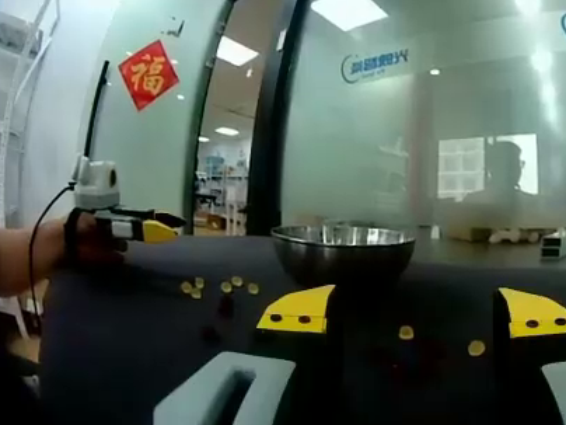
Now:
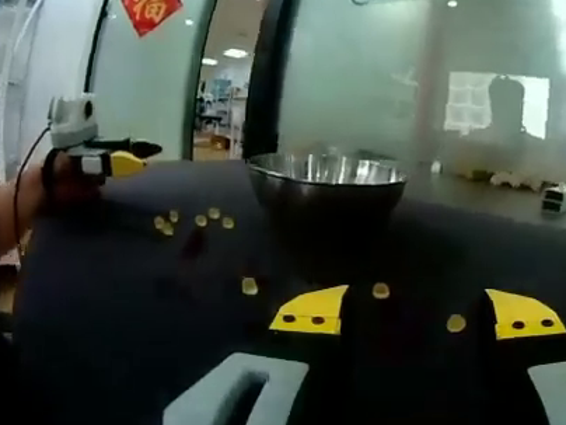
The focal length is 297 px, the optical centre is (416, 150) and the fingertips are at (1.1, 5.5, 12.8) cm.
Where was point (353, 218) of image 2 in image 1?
[368, 278]
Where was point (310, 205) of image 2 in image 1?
[330, 269]
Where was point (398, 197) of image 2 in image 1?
[408, 256]
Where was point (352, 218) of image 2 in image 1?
[367, 278]
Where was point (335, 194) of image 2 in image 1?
[352, 256]
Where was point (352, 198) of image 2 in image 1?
[366, 259]
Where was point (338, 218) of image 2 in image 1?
[355, 279]
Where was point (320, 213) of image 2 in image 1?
[339, 276]
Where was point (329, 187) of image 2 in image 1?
[347, 249]
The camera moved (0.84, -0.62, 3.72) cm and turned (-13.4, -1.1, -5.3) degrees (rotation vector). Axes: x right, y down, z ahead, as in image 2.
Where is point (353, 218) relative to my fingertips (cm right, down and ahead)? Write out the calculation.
Same point in image 1: (368, 278)
Lens distortion: too large to triangulate
Depth by eye ~ 29.2 cm
Right of the camera ~ -6.4 cm
Down from the camera ~ 6.8 cm
Offset = (right, down, depth) - fingertips = (-6.4, 6.8, 29.2) - (1.1, 5.5, 12.8) = (-7.5, 1.3, 16.4) cm
Between the fingers? no
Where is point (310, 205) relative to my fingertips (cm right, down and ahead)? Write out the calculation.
Same point in image 1: (330, 269)
Lens distortion: too large to triangulate
Depth by eye ~ 27.1 cm
Right of the camera ~ -10.3 cm
Down from the camera ~ 5.3 cm
Offset = (right, down, depth) - fingertips = (-10.3, 5.3, 27.1) - (1.1, 5.5, 12.8) = (-11.4, -0.2, 14.3) cm
Between the fingers? no
